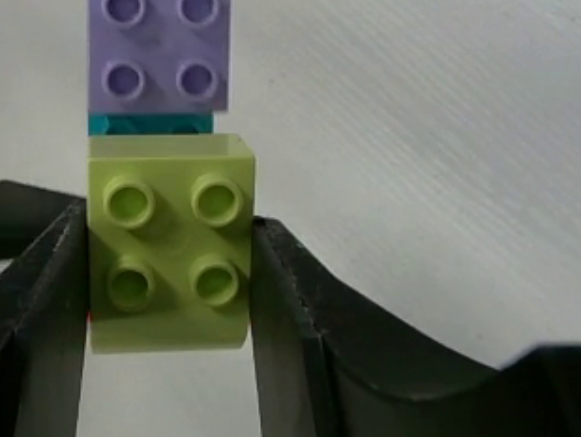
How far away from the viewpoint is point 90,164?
132mm

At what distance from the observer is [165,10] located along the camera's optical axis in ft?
0.50

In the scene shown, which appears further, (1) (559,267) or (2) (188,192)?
(1) (559,267)

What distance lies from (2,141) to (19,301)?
0.43m

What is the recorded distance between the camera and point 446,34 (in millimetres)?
342

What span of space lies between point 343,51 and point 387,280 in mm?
111

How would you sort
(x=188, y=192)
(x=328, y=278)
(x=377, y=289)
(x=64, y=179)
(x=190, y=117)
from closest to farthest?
(x=328, y=278), (x=188, y=192), (x=190, y=117), (x=377, y=289), (x=64, y=179)

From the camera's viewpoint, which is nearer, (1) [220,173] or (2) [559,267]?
(1) [220,173]

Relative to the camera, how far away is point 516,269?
12.97 inches

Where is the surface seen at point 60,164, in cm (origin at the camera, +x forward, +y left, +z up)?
(45.9, 14.7, 3.4)

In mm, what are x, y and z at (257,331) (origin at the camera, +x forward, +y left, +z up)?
(131, 6, -19)

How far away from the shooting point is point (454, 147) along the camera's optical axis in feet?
1.12

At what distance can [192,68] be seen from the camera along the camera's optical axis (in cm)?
15.7

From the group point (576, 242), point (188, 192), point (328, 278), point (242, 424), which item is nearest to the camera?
point (328, 278)

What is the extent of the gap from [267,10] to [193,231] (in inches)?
10.70

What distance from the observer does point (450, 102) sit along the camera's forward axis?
1.121 ft

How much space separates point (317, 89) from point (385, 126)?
0.04 meters

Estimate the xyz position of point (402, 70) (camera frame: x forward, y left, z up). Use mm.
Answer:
(352, -51, 70)

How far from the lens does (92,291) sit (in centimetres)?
14.0

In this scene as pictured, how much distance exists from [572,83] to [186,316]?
0.760ft

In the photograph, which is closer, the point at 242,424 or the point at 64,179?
the point at 242,424

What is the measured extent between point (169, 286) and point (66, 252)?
28 mm

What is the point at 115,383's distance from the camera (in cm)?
43.3
